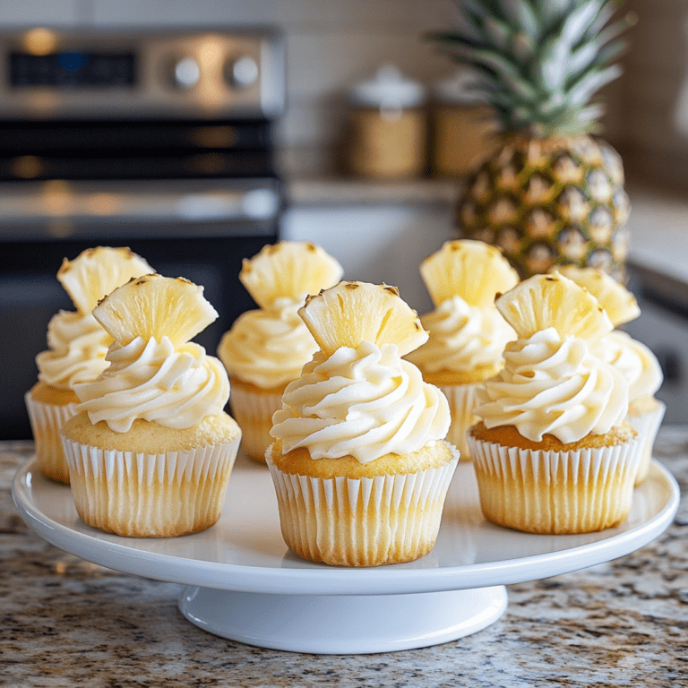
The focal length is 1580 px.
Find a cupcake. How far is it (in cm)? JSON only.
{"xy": [360, 435], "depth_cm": 59.3}
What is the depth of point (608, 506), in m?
0.625
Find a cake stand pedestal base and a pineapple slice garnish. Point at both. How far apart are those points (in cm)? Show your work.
Cake stand pedestal base: at (343, 617), depth ≈ 59.6 cm
Pineapple slice garnish: at (362, 317), depth ≈ 59.1 cm
Gap across the image ≈ 11.3 cm
Depth gap = 59.6 - 59.1 = 0.5 cm
Total distance = √(gap across the image² + depth gap²) = √(11.3² + 0.5²) = 11.3 cm
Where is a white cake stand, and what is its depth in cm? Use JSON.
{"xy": [339, 597], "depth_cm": 59.7}
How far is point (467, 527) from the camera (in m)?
0.633
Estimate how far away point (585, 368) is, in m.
0.634
